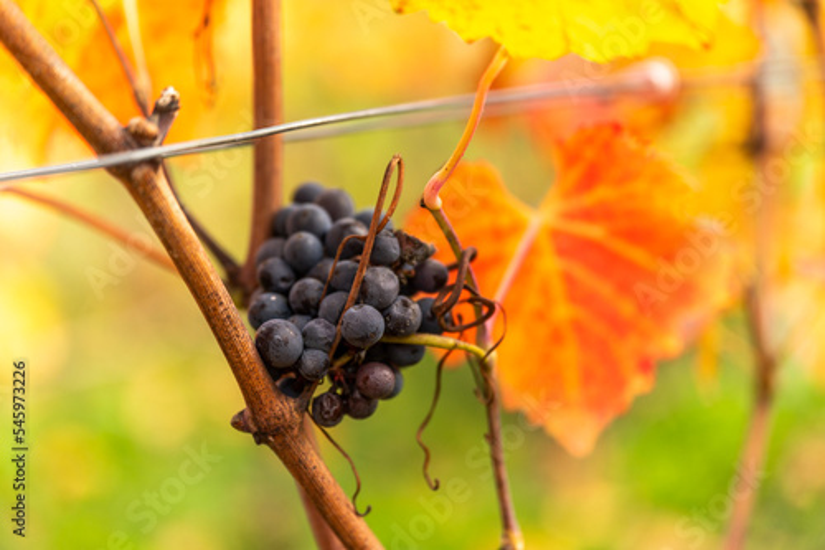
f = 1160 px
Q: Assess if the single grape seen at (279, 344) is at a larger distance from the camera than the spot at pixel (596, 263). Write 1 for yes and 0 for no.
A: 0
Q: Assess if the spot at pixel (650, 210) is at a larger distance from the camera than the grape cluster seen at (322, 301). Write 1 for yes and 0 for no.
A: 1
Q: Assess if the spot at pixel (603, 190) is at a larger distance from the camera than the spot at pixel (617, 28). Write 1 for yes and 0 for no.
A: 1
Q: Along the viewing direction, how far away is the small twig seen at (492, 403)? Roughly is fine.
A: About 0.31 metres.
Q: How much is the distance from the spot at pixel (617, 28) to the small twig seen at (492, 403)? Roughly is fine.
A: About 0.10 metres.
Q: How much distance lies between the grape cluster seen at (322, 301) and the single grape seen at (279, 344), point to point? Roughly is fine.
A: About 0.02 metres.
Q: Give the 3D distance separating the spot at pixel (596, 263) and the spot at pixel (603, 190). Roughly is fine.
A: About 0.03 metres.
